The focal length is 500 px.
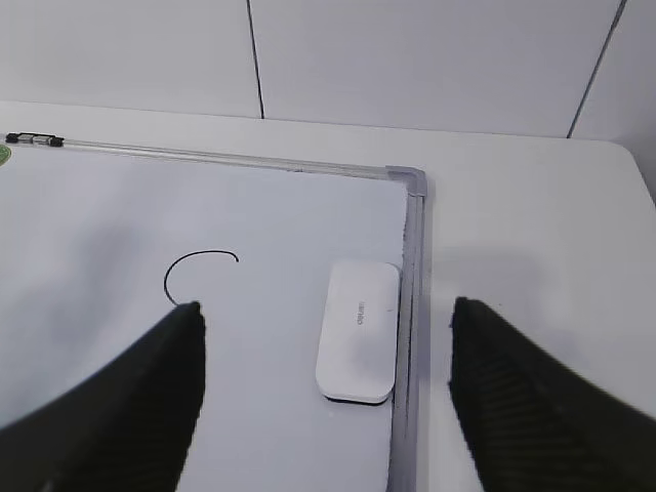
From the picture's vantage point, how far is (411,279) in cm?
47.4

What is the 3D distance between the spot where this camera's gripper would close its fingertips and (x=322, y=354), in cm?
30.8

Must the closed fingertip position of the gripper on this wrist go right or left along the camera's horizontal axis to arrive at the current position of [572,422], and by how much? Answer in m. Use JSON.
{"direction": "right", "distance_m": 0.035}

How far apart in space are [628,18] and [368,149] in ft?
0.998

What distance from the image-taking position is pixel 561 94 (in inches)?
23.31

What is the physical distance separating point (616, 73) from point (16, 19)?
0.715 metres

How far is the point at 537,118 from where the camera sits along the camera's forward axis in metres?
0.619

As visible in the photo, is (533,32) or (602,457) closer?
(602,457)

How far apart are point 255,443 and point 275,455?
17mm

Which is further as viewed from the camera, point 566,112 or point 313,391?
point 566,112

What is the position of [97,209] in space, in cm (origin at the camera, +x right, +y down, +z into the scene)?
(-25.5, -1.9, 55.5)

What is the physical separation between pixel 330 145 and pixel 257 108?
115 millimetres

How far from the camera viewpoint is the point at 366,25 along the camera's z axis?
0.567 metres

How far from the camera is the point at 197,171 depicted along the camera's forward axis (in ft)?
1.966

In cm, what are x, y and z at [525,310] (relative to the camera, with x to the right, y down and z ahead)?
(17.6, 7.5, 45.6)

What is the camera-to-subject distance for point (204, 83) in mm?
653

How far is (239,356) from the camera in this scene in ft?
1.384

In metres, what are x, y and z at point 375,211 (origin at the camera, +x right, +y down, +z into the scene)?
(0.049, -0.016, 0.542)

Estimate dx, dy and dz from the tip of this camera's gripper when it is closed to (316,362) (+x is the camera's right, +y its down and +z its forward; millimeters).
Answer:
(-11, 87, 295)

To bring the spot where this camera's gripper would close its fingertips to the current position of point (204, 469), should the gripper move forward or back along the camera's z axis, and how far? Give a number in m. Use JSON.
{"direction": "forward", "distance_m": 0.237}

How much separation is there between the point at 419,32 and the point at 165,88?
0.336 metres

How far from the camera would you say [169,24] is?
1.971 feet

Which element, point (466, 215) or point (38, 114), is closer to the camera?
point (466, 215)

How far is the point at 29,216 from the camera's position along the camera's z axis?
550 millimetres

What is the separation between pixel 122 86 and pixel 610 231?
0.617m

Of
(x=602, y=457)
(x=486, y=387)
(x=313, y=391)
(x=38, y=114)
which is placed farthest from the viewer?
(x=38, y=114)

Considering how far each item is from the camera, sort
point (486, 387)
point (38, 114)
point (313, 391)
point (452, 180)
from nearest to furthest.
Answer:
1. point (486, 387)
2. point (313, 391)
3. point (452, 180)
4. point (38, 114)
